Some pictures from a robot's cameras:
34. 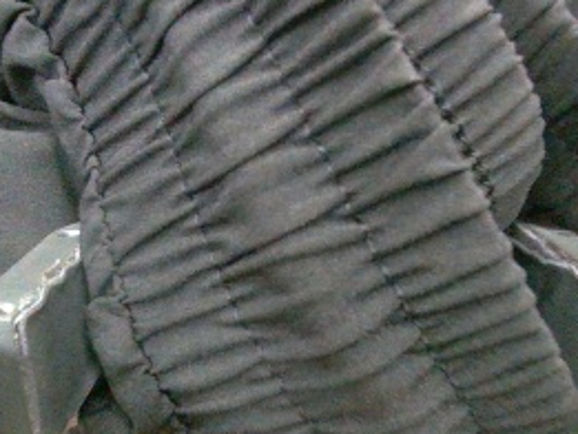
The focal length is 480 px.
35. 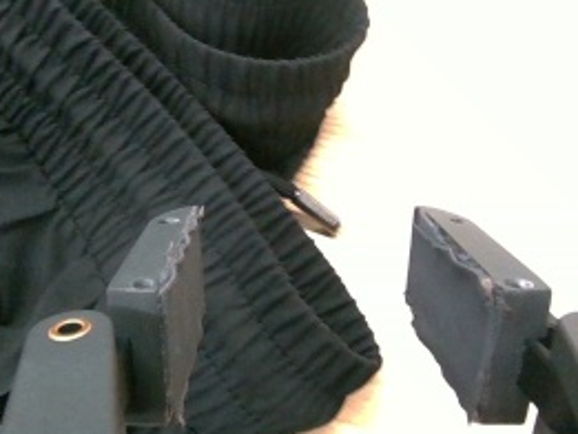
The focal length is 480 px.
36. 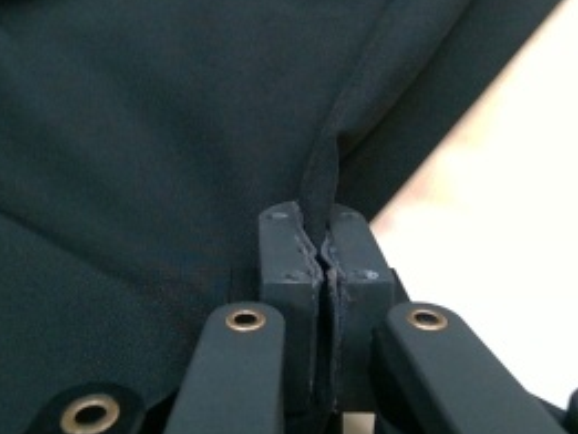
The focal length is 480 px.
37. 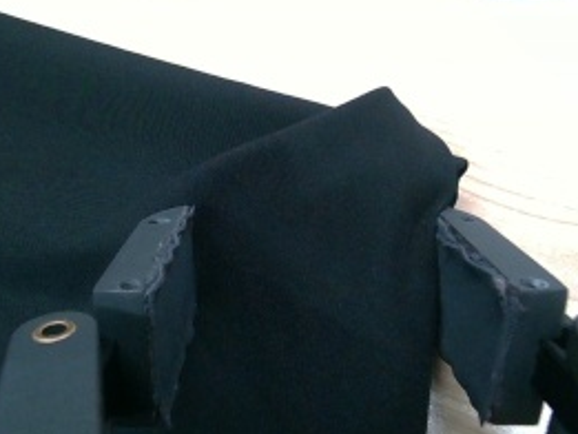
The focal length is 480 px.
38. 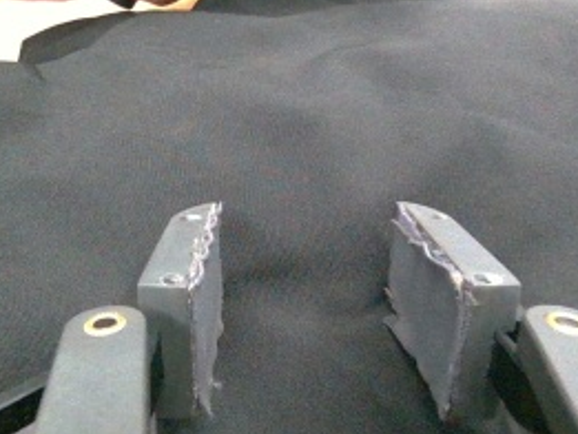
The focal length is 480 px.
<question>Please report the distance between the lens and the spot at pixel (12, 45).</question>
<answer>~24.2 centimeters.</answer>
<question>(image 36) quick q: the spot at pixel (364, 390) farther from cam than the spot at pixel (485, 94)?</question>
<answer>No.</answer>
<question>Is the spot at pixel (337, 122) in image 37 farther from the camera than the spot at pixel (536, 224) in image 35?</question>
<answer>No.</answer>
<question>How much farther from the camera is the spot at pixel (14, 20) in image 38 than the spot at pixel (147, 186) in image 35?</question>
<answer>8.5 centimeters.</answer>
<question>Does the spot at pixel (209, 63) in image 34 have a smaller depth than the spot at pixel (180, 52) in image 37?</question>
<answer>Yes.</answer>
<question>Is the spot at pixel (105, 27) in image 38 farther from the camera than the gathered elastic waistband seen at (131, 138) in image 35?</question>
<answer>Yes.</answer>
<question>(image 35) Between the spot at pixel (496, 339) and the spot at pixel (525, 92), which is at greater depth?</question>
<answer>The spot at pixel (525, 92).</answer>
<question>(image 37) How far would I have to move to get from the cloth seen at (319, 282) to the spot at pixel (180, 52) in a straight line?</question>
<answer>~10.8 centimeters.</answer>
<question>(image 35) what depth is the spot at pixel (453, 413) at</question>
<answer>~14.1 centimeters.</answer>
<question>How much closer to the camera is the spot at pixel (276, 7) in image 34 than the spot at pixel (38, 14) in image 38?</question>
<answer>19.4 centimeters.</answer>
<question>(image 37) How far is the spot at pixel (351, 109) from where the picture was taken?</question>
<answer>~11.6 centimeters.</answer>
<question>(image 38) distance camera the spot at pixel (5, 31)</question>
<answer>~25.0 centimeters.</answer>
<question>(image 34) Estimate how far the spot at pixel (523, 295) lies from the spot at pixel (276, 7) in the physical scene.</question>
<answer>~5.5 centimeters.</answer>
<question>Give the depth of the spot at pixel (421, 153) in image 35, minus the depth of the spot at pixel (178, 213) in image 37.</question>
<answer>9.0 centimeters.</answer>
